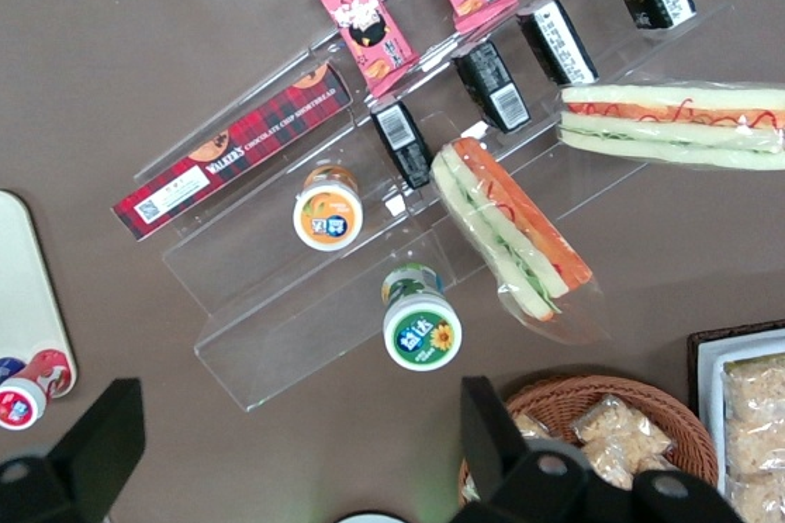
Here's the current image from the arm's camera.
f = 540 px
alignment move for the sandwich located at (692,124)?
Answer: right 24.1cm / up 7.4cm
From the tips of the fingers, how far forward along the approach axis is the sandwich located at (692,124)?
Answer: 21.2cm
